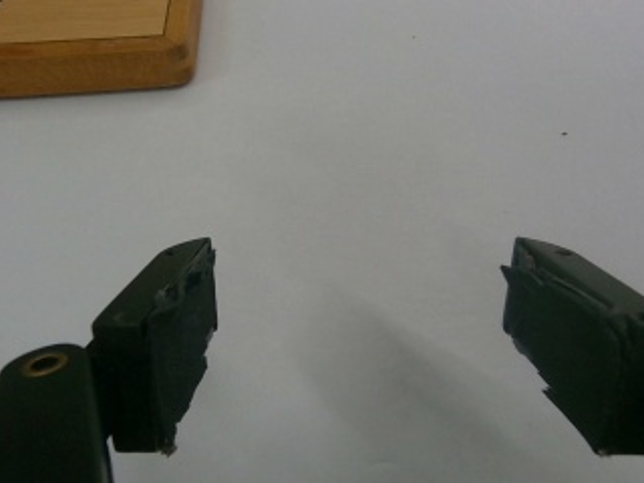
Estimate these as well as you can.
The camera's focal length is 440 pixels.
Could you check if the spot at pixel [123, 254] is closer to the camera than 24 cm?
Yes

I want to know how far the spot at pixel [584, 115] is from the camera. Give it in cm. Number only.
18.5

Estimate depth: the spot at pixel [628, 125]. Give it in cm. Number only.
18.2

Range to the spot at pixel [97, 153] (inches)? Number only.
6.9

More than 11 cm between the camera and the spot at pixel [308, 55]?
Yes

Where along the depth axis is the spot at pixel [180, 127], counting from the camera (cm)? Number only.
18.2

